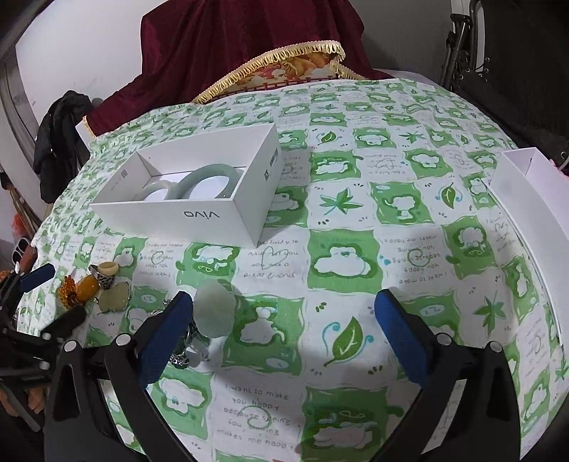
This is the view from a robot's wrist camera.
Question: dist the open white box at (185, 213) to the spot at pixel (428, 213)? A rough figure will do. Tell me briefly.
Answer: The distance is about 17 cm.

Question: i need the depth for the spot at pixel (351, 314)
A rough figure will do. Tell me briefly.
Answer: 11 cm or so.

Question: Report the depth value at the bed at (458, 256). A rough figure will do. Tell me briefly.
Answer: No bed in view, so I can't say.

